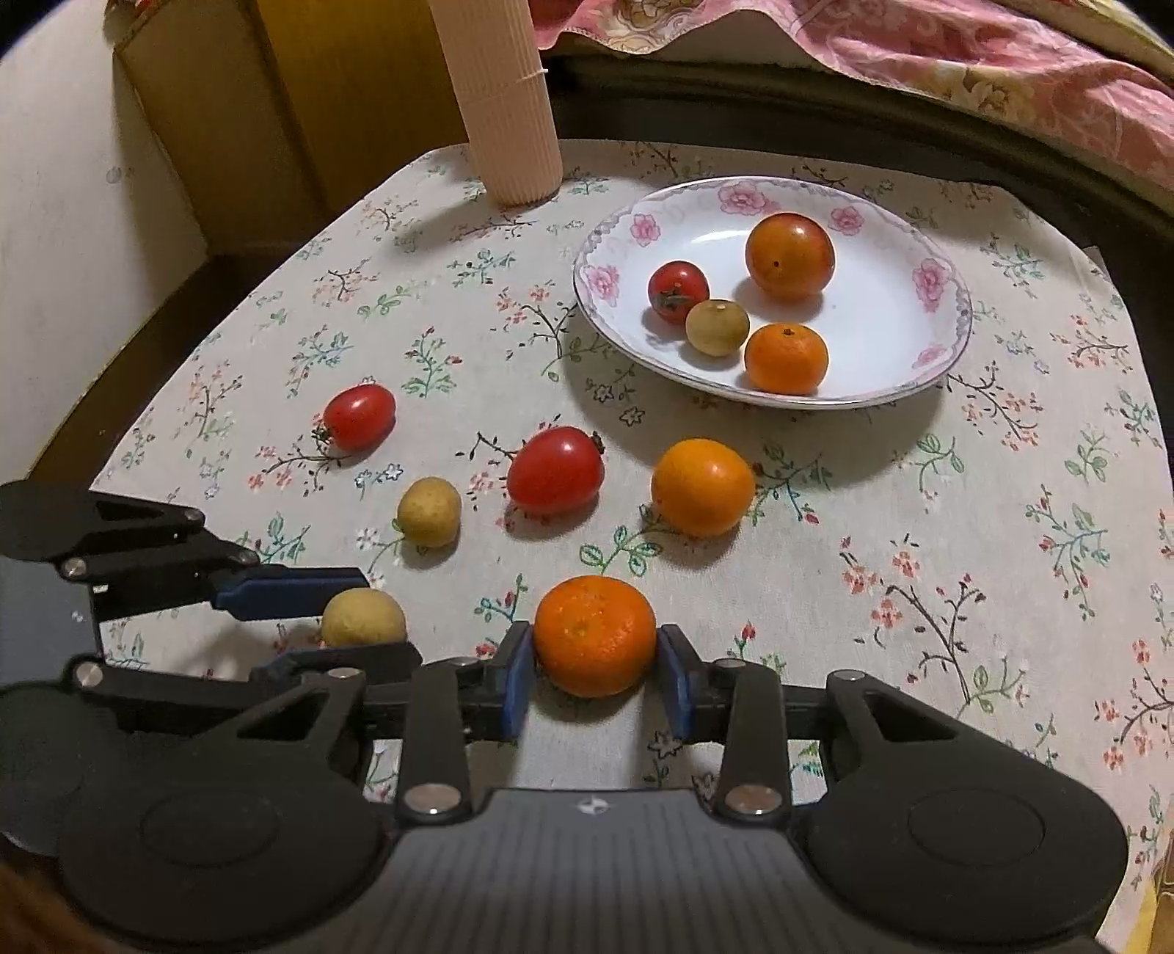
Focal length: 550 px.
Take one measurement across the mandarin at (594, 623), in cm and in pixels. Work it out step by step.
Actual size ~ 3.3 cm
Edge pixels: (594, 575), (594, 698)
Size in the image = 698 - 575 = 123 px
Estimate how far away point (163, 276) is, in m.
0.74
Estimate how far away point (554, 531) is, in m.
0.20
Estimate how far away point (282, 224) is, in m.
0.67
